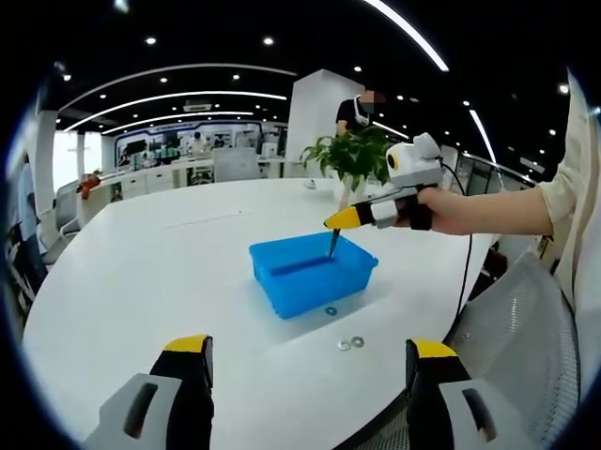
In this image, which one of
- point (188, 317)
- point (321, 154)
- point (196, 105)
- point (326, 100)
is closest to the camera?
point (188, 317)

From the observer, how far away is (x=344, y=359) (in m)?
0.193

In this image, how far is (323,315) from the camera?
0.253 metres

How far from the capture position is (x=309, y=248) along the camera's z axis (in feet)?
1.152

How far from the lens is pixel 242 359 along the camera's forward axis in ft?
0.584

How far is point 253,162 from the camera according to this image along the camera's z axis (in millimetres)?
1693

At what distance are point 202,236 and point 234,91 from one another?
471.5cm

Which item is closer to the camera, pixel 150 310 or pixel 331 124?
pixel 150 310

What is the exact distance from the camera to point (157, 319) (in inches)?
7.60

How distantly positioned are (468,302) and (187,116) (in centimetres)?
576.7

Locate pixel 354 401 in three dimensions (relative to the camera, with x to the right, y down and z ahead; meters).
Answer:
(0.042, 0.154, 0.146)

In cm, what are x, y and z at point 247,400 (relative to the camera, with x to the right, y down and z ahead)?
(-6.1, 14.7, 13.6)

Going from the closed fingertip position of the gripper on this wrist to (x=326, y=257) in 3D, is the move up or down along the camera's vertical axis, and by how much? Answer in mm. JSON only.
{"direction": "up", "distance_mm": 34}

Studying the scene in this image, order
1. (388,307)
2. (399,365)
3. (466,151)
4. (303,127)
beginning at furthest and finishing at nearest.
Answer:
(466,151) → (303,127) → (388,307) → (399,365)

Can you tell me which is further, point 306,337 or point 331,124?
point 331,124

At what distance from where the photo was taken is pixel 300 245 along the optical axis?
0.339m

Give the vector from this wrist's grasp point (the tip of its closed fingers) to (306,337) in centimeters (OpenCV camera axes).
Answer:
(-1.0, 5.3, 10.2)

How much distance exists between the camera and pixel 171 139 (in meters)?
3.428

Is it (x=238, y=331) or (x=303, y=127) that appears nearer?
(x=238, y=331)

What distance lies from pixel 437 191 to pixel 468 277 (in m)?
0.297

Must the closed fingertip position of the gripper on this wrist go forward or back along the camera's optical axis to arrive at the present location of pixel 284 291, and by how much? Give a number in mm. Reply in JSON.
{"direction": "forward", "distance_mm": 99}

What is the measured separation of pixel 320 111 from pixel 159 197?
8.646ft

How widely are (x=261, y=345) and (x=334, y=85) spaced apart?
338.2 centimetres

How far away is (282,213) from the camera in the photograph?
1.968 feet

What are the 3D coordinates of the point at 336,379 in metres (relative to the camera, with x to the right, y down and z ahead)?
(0.026, 0.139, 0.170)

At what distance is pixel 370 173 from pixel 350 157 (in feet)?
0.340

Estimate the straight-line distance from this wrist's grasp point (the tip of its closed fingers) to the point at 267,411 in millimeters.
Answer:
105
